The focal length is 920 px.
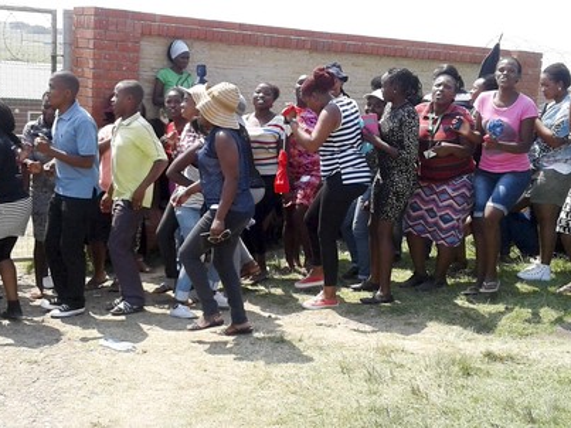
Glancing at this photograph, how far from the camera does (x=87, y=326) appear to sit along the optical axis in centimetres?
685

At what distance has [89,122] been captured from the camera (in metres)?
6.79

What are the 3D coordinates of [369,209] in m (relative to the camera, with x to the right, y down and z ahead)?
(0.73, -0.04, 8.08)

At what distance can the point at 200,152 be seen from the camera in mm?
6423

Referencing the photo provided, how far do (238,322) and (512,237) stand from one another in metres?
3.56

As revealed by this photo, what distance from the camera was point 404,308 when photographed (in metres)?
7.40

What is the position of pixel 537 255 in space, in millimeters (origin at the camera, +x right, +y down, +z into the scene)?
(2403, 399, 8879)

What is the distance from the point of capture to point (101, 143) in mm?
7618

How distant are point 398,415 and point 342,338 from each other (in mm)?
1802

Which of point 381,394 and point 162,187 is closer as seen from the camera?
point 381,394

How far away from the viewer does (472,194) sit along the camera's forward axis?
7712 mm

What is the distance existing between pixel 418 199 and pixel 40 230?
10.4 ft

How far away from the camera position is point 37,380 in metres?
5.51

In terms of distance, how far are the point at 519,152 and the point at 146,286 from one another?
3431mm

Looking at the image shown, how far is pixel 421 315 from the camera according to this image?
7.23 metres

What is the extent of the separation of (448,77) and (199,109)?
7.45 ft

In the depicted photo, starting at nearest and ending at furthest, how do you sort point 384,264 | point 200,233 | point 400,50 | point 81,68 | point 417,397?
1. point 417,397
2. point 200,233
3. point 384,264
4. point 81,68
5. point 400,50

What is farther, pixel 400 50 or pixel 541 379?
pixel 400 50

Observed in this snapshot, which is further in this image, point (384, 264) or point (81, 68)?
point (81, 68)

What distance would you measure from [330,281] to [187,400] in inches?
92.9

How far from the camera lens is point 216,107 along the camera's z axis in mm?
6097

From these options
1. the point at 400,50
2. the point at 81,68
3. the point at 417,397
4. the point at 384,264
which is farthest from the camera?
the point at 400,50

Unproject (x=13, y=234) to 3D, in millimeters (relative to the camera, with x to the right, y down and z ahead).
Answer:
(-2050, 155, 6809)
